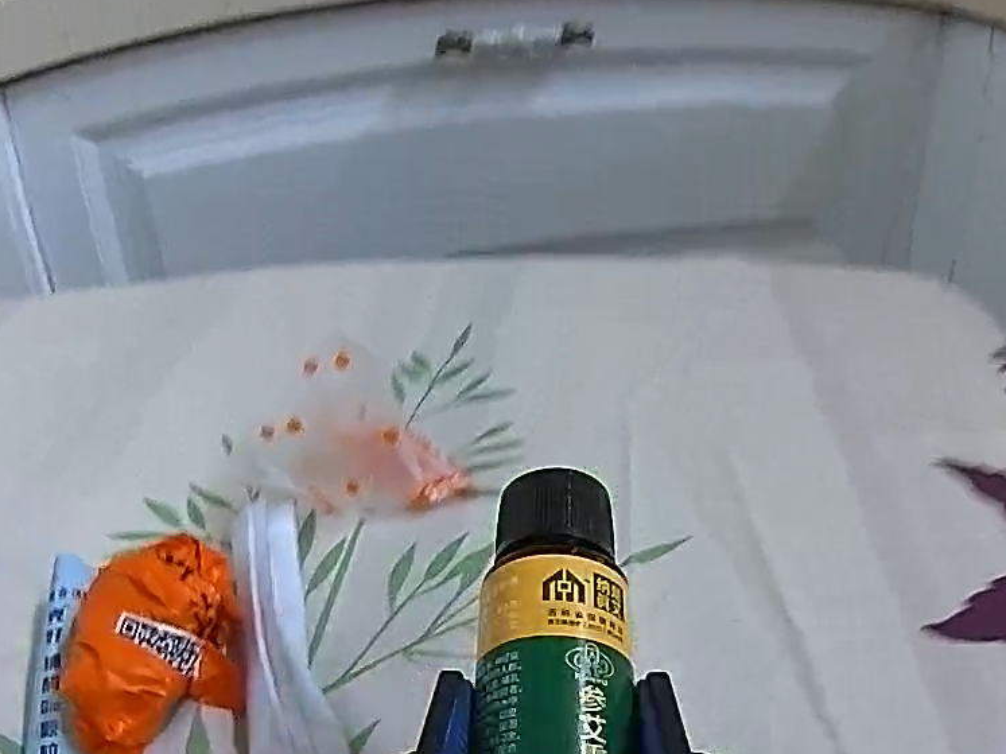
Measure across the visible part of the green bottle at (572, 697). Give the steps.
Physical size ~ 2.2 cm
Edge pixels: (473, 697), (634, 697)
Apparent size = 634 - 473 = 161 px
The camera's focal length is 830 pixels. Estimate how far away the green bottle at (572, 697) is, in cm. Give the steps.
Distance = focal length * physical size / apparent size = 830 * 2.2 / 161 = 11.3 cm
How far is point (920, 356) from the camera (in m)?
0.32
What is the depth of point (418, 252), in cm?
65.0
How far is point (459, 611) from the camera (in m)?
0.22
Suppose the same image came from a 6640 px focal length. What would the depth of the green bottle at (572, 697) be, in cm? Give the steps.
Distance = focal length * physical size / apparent size = 6640 * 2.2 / 161 = 90.7 cm
